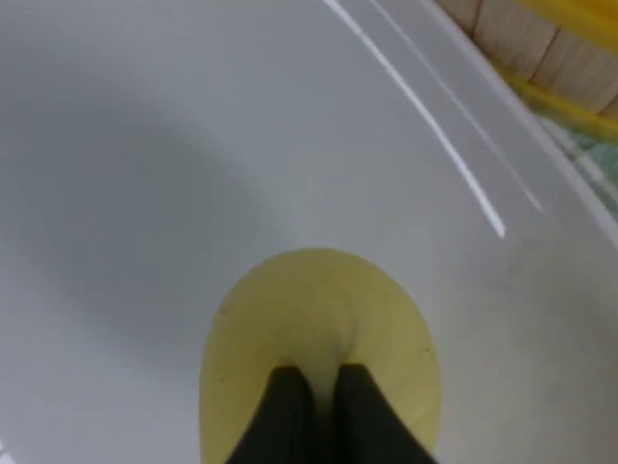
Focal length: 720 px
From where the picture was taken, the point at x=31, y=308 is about 213mm away.
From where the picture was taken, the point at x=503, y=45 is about 183mm away.
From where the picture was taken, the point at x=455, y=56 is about 190mm away.
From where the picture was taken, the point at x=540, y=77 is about 185mm away.
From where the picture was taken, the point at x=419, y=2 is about 193mm away.
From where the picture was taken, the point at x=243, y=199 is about 208mm away.
